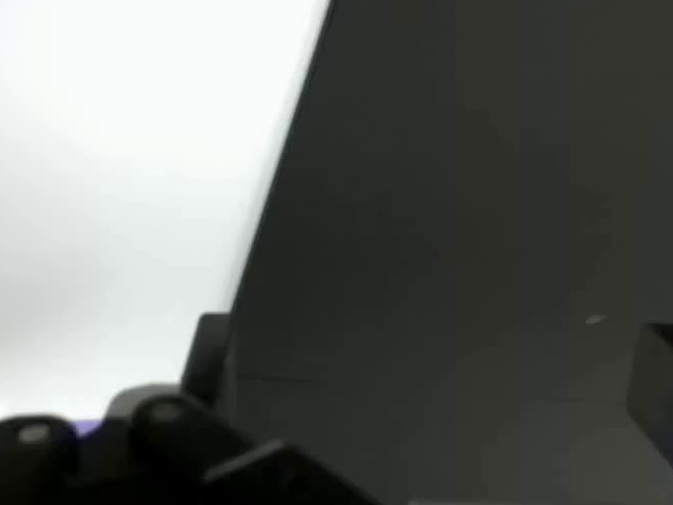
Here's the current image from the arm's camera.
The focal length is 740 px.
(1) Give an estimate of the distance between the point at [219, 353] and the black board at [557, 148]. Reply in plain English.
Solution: That's roughly 0.472 meters.
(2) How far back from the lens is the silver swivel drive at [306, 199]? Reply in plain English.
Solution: I don't see the silver swivel drive anywhere in the frame.
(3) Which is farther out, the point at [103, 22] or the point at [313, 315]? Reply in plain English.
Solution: It's the point at [313, 315].
